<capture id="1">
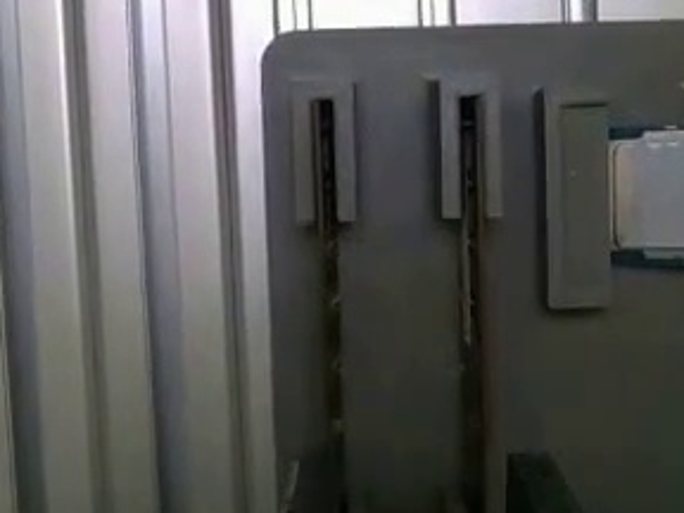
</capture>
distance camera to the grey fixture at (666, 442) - 26.0 centimeters
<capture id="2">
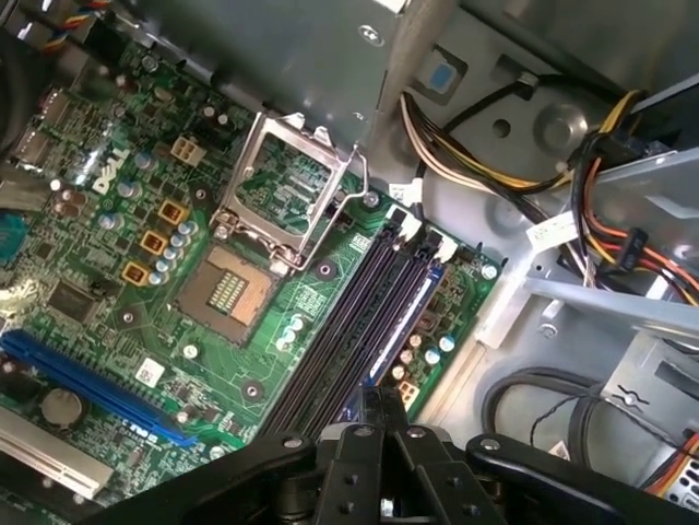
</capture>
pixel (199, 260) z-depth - 22.3 centimeters
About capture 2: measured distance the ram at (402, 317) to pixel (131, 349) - 14.3 centimeters
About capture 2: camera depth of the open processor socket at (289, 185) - 22.3 centimeters
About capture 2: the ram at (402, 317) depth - 21.2 centimeters
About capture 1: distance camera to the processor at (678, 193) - 24.3 centimeters
